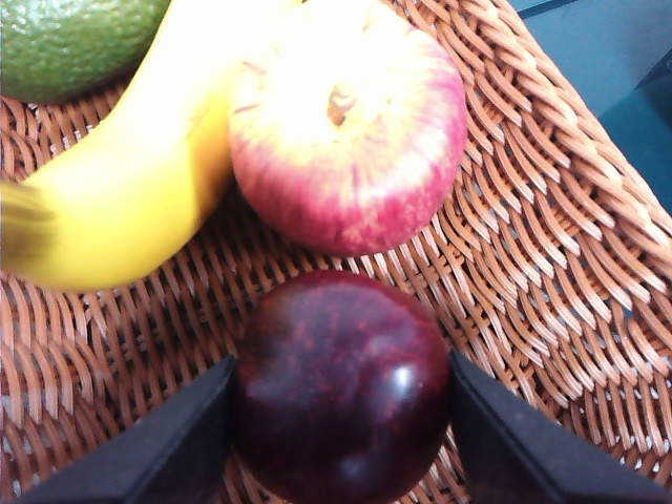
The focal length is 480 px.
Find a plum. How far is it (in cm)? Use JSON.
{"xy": [342, 383], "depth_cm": 9.6}
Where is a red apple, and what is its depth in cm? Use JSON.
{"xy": [347, 126], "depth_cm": 12.4}
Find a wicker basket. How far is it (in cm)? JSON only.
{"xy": [547, 240], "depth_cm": 14.4}
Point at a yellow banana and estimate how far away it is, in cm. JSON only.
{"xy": [126, 190], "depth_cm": 11.9}
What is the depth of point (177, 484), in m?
0.085
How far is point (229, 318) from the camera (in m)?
0.168
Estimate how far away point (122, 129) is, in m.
0.132
